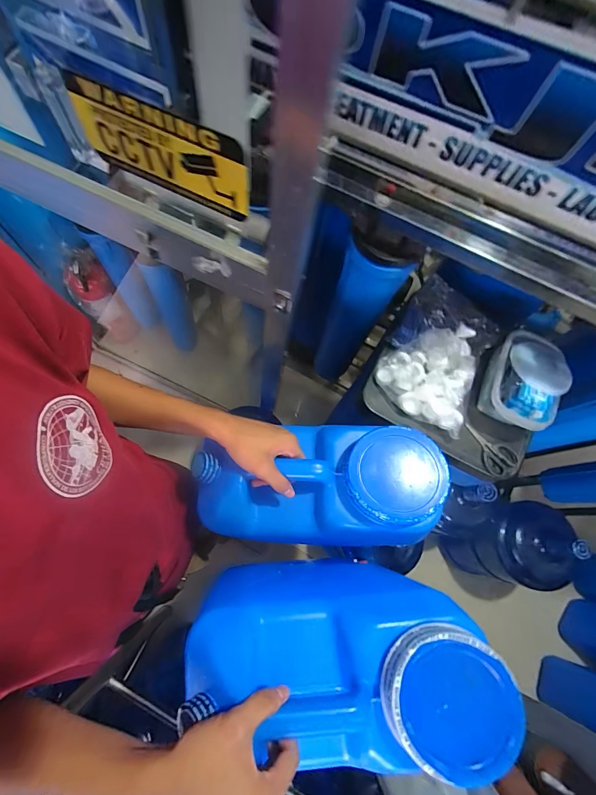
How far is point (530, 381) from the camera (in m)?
0.582
